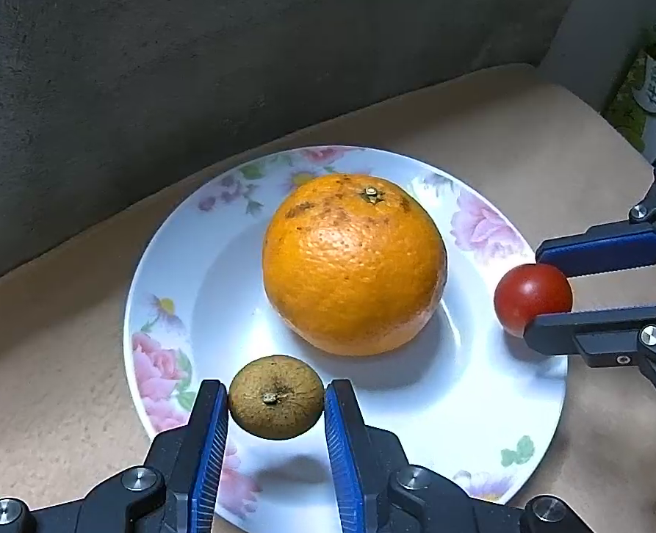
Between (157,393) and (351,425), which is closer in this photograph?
(351,425)

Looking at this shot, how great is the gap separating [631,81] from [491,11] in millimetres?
472

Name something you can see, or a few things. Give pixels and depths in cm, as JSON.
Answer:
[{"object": "red tomato", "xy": [532, 296], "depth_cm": 15.2}, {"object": "white floral plate", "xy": [440, 421], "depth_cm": 17.0}, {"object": "grey blanket-covered cushion", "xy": [139, 9], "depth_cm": 13.0}, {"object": "large orange", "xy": [353, 263], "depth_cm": 14.7}, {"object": "small brown fruit", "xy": [276, 397], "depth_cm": 11.2}]

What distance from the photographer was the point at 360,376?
18.0 centimetres

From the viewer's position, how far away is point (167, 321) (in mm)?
163

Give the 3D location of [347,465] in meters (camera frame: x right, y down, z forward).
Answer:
(0.005, 0.039, 0.082)

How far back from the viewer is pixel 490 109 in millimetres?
290

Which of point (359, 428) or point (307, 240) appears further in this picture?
point (307, 240)

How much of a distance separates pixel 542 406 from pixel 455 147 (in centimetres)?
16.3

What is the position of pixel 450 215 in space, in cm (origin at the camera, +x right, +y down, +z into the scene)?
(5.9, -2.4, 20.9)

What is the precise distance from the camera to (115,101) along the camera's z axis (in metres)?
0.150

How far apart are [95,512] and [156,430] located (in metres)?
0.076

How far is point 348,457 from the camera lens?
0.084m

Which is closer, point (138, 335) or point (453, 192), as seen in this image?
point (138, 335)

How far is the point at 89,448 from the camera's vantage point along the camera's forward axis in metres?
0.150

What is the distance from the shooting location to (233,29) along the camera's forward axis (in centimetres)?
16.5

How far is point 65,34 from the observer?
4.58 inches

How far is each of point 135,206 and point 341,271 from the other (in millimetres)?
110
